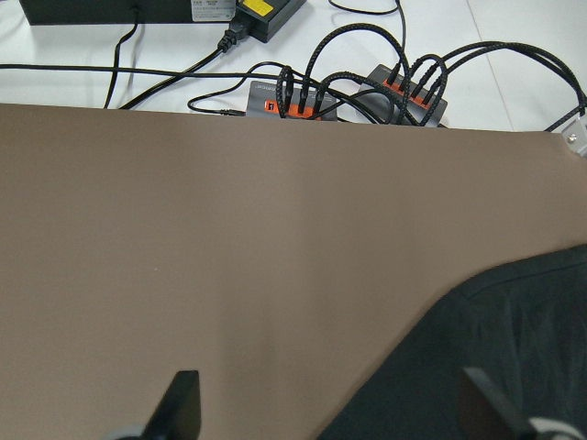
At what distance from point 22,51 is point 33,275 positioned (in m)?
0.252

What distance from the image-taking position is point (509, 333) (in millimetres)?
291

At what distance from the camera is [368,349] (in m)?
0.272

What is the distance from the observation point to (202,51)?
0.429 meters

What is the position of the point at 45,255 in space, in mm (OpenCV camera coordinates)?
(-154, 21, 263)

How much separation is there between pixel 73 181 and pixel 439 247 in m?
0.262

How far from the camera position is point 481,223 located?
0.333m

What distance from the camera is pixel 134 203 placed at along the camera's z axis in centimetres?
28.9

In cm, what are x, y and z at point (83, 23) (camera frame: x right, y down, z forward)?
(-20.7, -19.5, 41.7)

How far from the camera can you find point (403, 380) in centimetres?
26.5

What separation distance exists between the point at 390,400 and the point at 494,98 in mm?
371

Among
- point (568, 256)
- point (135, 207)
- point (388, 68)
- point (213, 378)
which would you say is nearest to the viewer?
point (213, 378)

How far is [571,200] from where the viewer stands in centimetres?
36.0

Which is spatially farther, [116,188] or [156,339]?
[116,188]

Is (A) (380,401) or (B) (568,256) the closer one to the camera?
(A) (380,401)

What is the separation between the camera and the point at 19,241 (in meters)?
0.264

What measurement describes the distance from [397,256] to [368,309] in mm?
48

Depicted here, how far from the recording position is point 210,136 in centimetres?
32.1

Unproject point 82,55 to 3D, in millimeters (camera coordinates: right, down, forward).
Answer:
(-200, -158, 402)

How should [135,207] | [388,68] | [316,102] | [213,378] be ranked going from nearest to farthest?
[213,378], [135,207], [316,102], [388,68]

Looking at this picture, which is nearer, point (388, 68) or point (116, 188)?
point (116, 188)

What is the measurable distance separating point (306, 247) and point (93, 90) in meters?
0.253

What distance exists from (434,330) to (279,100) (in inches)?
8.31
